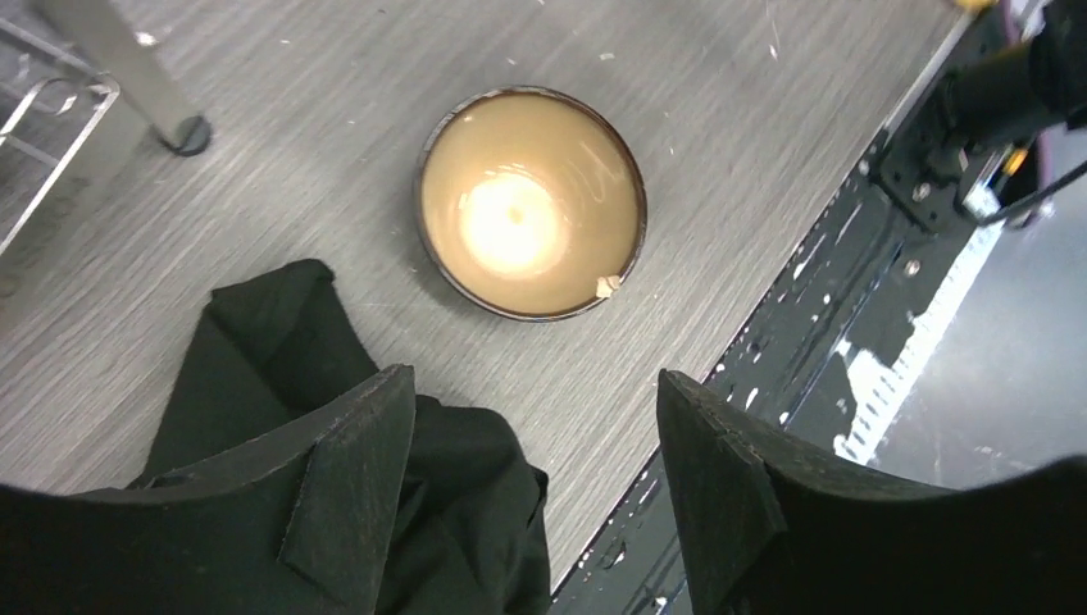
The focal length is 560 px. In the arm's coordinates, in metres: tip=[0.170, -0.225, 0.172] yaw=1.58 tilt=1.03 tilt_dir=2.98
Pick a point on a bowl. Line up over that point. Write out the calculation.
Bowl: pixel (530, 191)
Where the gripper would land: (461, 381)
Gap right in the picture ≈ 0.034 m
Gap up in the picture ≈ 0.105 m
Picture right, in the arm's axes = (cos(yaw), sin(yaw)) = (cos(1.58), sin(1.58)) = (-0.009, 1.000)
Picture up, in the arm's axes = (-sin(yaw), cos(yaw)) = (-1.000, -0.009)
Move = gap right × picture right + gap up × picture up = 0.034 × (-0.009, 1.000) + 0.105 × (-1.000, -0.009) = (-0.105, 0.033) m
Target = tip + move = (0.170, -0.225) + (-0.105, 0.033) = (0.065, -0.192) m
Distance to move = √((-0.105)² + 0.033²) = 0.110 m
Lined up to begin with (within 0.02 m)? 0.110 ≥ 0.02, so no
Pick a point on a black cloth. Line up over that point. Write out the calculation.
Black cloth: pixel (277, 358)
Where the gripper would land: (461, 381)
Gap right in the picture ≈ -0.085 m
Gap up in the picture ≈ 0.010 m
Picture right, in the arm's axes = (cos(yaw), sin(yaw)) = (cos(1.58), sin(1.58)) = (-0.009, 1.000)
Picture up, in the arm's axes = (-sin(yaw), cos(yaw)) = (-1.000, -0.009)
Move = gap right × picture right + gap up × picture up = -0.085 × (-0.009, 1.000) + 0.010 × (-1.000, -0.009) = (-0.009, -0.085) m
Target = tip + move = (0.170, -0.225) + (-0.009, -0.085) = (0.161, -0.310) m
Distance to move = √((-0.009)² + (-0.085)²) = 0.085 m
Lined up to begin with (within 0.02 m)? 0.085 ≥ 0.02, so no
